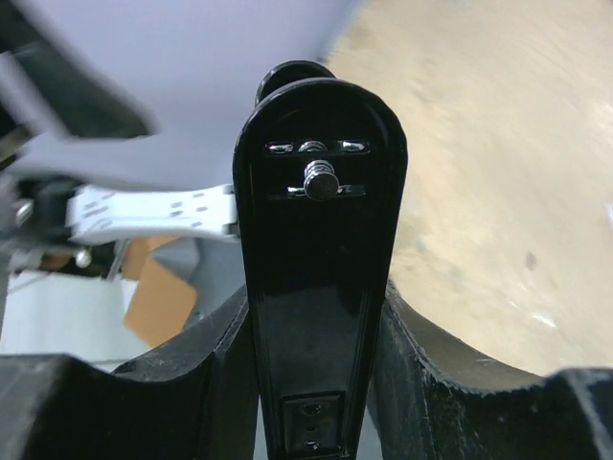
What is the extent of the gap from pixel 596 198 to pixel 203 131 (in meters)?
0.613

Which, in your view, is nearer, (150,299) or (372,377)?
(372,377)

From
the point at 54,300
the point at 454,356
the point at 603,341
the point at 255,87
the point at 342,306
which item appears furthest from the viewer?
the point at 54,300

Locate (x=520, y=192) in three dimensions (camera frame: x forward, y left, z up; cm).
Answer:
(37.6, -19.8, 3.5)

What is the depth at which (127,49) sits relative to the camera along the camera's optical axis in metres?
0.604

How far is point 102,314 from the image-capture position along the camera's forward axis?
2.762 metres

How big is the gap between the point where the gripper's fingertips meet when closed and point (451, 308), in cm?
31.2

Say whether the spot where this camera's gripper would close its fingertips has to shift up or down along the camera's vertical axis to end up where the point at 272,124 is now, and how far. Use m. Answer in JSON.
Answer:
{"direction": "up", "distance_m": 0.049}

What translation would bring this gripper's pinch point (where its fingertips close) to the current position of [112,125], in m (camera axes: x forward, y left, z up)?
(0.071, 0.104, 0.082)

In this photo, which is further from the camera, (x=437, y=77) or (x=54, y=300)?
(x=54, y=300)

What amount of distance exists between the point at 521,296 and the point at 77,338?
2.808 m

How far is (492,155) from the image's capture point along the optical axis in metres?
0.403

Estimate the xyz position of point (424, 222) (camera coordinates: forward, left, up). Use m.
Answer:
(0.460, -0.132, 0.008)

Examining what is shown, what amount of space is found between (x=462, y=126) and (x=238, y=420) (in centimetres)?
42.2

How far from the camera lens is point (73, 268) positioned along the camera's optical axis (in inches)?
66.31

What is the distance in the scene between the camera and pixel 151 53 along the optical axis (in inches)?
24.30

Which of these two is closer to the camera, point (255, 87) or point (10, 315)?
point (255, 87)

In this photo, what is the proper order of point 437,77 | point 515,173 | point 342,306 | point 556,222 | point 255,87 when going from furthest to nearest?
1. point 255,87
2. point 437,77
3. point 515,173
4. point 556,222
5. point 342,306

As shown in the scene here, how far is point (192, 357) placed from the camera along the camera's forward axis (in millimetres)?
79

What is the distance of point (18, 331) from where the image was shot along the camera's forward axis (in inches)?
96.59

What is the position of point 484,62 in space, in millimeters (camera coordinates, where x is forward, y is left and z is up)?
(423, -184, 173)

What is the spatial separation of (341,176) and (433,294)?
0.379 meters

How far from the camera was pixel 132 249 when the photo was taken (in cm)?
98.1

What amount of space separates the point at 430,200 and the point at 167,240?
0.574 meters

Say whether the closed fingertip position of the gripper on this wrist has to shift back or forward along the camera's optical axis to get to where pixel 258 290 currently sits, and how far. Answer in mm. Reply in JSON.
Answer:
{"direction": "back", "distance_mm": 43}

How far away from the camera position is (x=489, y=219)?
397mm

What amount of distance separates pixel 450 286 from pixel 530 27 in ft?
0.858
